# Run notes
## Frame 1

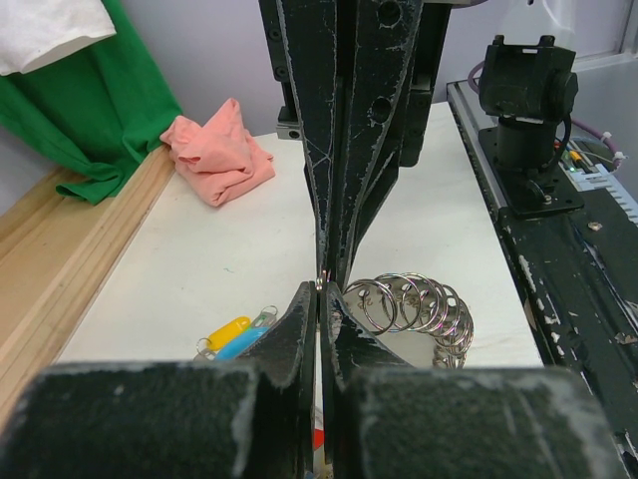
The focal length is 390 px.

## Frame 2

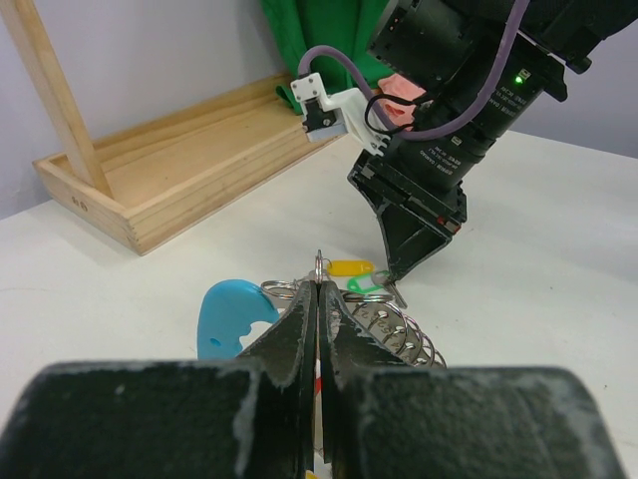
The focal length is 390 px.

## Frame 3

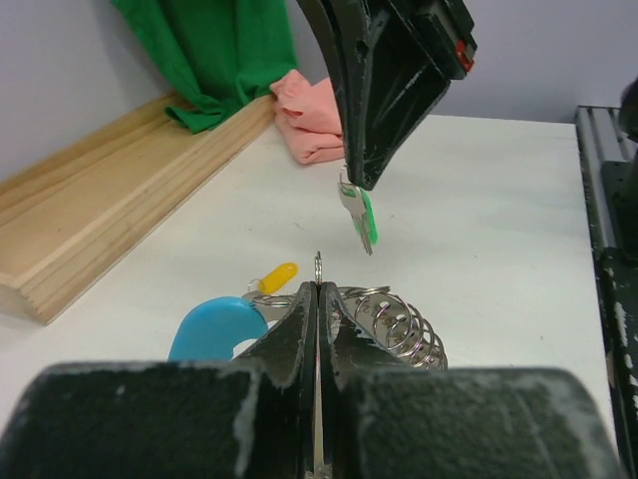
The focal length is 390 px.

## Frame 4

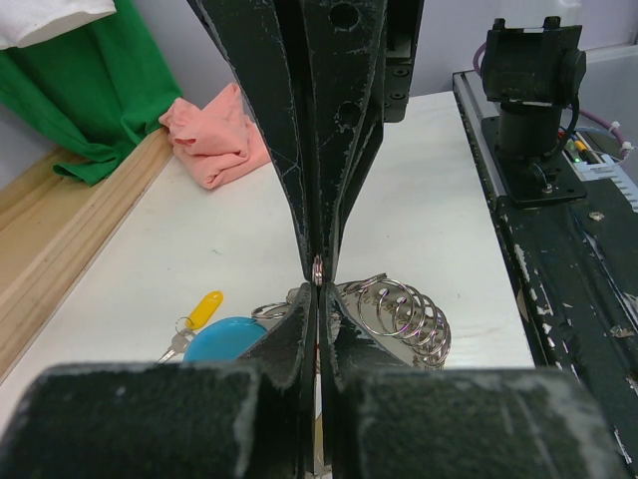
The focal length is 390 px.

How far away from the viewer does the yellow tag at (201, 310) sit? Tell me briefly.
Roughly 15.0 in from the viewpoint.
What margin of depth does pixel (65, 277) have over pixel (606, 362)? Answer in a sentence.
I'd say 7.4 in.
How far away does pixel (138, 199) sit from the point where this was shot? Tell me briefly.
23.3 in from the camera.
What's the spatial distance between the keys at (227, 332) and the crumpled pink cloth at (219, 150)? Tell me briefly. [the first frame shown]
Approximately 11.8 in.
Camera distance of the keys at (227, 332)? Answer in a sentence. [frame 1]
The camera is 15.3 in from the keys at (227, 332).
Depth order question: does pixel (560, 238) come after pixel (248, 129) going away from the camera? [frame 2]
no
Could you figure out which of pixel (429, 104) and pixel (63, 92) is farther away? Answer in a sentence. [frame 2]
The farther one is pixel (63, 92).
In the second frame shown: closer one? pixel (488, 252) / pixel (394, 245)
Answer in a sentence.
That would be pixel (394, 245).
